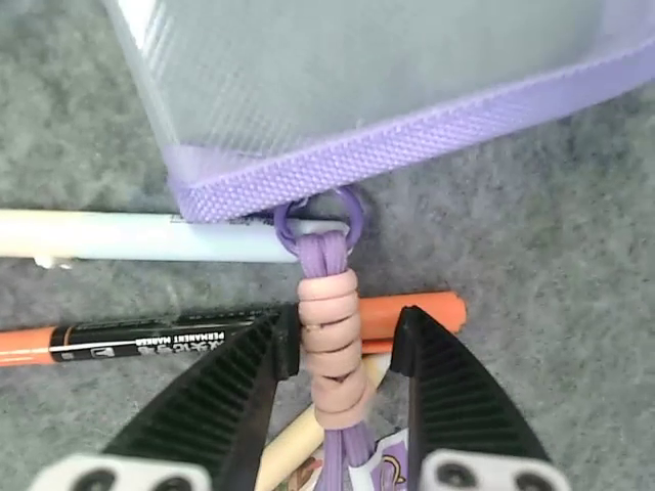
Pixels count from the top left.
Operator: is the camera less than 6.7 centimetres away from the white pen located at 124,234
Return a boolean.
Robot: false
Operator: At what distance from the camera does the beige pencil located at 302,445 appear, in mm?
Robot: Roughly 140 millimetres.
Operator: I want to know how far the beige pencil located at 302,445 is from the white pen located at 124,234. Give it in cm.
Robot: 8.0 centimetres or so.
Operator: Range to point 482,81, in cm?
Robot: 12.2 centimetres from the camera.
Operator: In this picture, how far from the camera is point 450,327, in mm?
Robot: The depth is 131 millimetres.
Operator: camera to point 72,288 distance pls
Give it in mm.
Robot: 130 millimetres.
